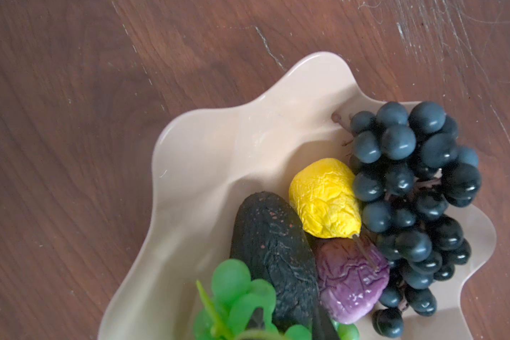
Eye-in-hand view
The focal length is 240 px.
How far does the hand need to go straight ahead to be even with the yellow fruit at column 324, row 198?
around 7.4 cm

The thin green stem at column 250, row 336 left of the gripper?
yes

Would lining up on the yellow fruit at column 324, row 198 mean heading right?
yes

